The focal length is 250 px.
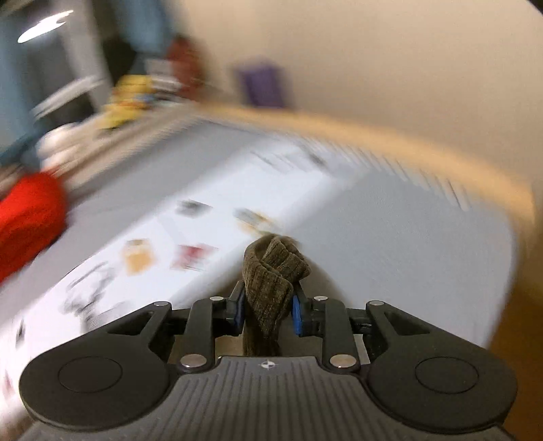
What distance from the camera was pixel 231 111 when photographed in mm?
1065

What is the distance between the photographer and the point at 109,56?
1.282 metres

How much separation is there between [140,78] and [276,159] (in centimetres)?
109.1

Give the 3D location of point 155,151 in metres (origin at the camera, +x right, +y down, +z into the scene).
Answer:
(-0.513, -0.339, 1.015)

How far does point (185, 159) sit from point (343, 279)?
2.291ft

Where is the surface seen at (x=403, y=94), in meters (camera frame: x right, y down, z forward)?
(0.455, -0.459, 0.703)

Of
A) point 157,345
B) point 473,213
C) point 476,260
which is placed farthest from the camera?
point 473,213

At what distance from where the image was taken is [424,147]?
451 mm

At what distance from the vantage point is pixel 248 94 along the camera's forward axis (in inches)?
42.22

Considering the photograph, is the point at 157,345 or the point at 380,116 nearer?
the point at 157,345

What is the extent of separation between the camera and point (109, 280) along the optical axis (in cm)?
42.2

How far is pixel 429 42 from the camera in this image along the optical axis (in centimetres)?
50.8

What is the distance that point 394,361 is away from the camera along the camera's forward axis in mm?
53

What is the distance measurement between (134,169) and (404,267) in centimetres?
99.5

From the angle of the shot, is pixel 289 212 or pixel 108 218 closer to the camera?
pixel 289 212

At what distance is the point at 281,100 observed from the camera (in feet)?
3.630

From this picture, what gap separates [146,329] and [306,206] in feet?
1.315

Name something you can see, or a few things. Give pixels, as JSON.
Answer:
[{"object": "pants", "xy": [275, 267]}]
